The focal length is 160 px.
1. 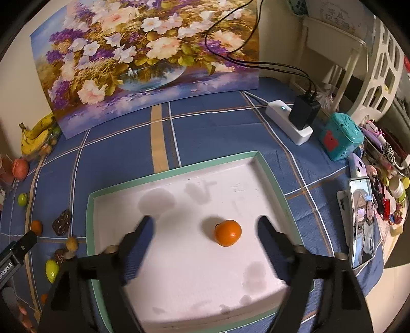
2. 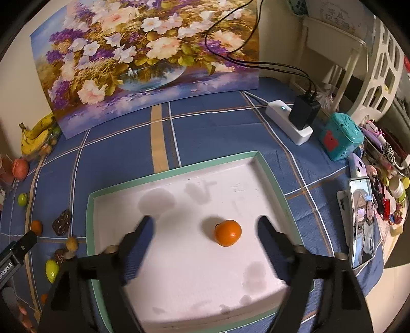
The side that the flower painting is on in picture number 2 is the left.
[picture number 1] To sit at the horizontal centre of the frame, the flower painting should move right.
